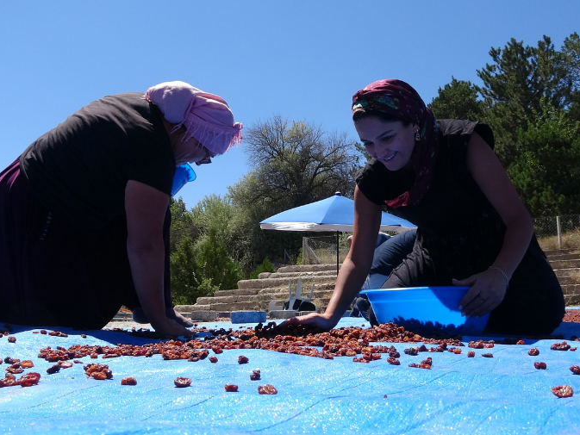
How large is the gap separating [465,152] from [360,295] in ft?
5.93

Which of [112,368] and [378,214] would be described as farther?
[378,214]

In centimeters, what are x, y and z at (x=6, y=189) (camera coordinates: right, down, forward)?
(-133, -13, 275)

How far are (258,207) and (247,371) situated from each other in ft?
102

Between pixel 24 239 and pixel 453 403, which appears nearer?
pixel 453 403

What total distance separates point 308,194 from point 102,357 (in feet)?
100

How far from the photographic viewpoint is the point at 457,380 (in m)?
1.30

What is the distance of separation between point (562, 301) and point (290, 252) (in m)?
27.2

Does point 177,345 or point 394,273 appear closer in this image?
point 177,345

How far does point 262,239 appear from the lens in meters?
30.9

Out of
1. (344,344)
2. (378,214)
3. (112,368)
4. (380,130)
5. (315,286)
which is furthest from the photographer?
(315,286)

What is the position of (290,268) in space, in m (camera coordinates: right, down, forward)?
(0.00, 1.63, 18.92)

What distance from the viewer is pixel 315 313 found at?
258 cm

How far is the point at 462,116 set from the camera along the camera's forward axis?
30.9m

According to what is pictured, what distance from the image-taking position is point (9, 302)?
2.71 meters

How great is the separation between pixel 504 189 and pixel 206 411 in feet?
5.82

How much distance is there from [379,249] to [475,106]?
28.5 m

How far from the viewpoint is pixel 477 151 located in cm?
244

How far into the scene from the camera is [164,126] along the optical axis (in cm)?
251

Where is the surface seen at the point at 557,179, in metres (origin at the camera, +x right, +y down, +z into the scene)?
(10.12, -1.44, 22.40)

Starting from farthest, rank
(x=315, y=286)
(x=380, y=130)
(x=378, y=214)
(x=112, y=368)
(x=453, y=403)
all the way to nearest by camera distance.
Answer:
(x=315, y=286), (x=378, y=214), (x=380, y=130), (x=112, y=368), (x=453, y=403)

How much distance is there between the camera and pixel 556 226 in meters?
18.0

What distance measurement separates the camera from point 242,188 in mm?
33920
